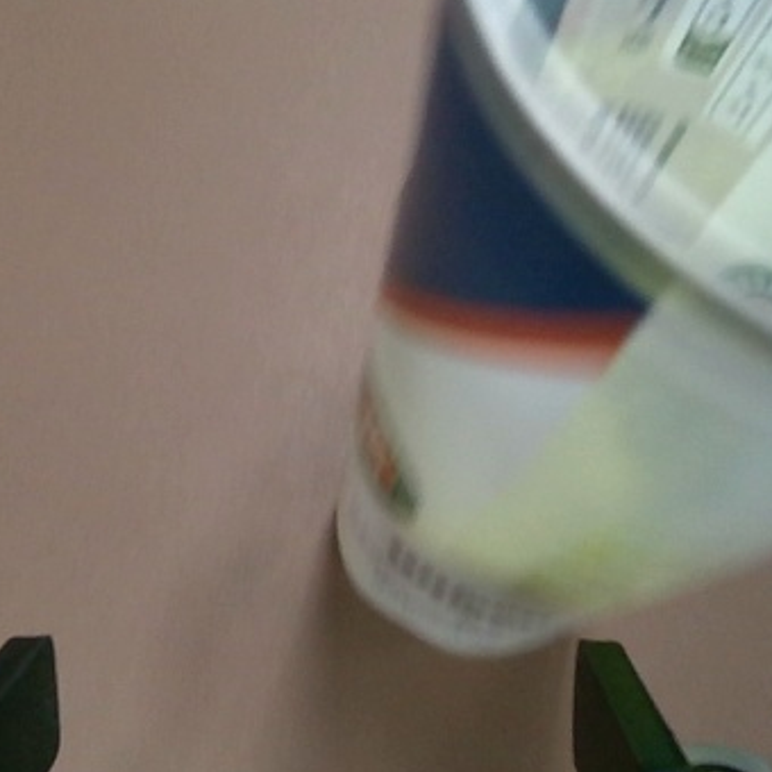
how far to the paper cup located at (602, 487) from gripper tips in each direction
Reply in plain English. Not visible? Then just say "not visible".
Answer: 4.2 centimetres to the right, 4.8 centimetres up and 4.0 centimetres back from the fingertips.
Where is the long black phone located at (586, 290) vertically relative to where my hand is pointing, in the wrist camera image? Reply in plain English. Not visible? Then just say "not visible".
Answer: not visible
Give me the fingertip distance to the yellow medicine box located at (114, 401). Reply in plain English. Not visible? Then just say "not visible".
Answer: not visible
